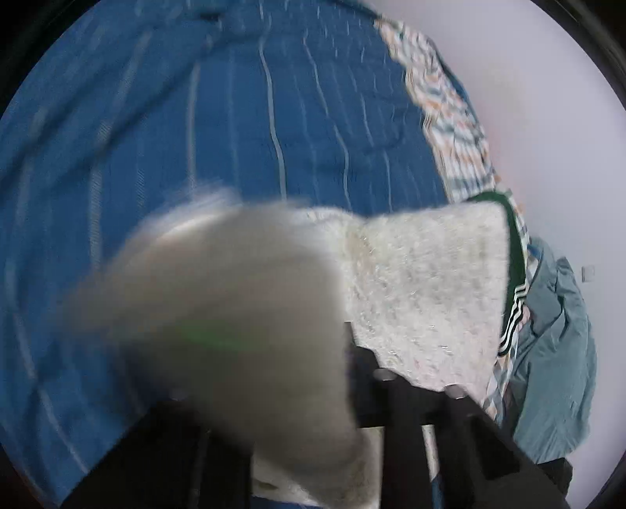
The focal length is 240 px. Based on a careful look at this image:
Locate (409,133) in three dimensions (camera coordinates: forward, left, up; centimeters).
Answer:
(34.6, -16.1, 22.8)

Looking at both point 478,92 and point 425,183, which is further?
point 478,92

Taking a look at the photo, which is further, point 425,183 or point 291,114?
point 425,183

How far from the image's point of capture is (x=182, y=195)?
0.143m

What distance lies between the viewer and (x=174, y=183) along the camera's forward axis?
0.140 metres

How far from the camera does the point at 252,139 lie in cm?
17.8

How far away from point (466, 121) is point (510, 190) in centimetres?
40.5

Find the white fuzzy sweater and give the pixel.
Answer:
[426,289]

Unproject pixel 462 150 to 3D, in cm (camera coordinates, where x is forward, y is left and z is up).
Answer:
(51.2, -40.1, 31.4)

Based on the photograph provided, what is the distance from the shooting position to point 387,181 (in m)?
0.272

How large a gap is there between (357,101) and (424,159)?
15.4 cm

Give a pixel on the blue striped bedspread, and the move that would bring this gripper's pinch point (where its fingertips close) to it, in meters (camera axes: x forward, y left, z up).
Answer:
[234,129], offset (0.038, 0.067, 0.148)

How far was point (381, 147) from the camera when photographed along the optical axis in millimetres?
281

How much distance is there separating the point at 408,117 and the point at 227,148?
366 mm

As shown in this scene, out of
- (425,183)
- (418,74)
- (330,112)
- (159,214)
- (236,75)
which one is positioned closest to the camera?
(159,214)

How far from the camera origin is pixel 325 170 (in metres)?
0.217

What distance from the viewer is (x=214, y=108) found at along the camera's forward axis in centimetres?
15.9

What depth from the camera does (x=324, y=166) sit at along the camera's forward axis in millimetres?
216

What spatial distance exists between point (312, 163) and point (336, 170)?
28 mm
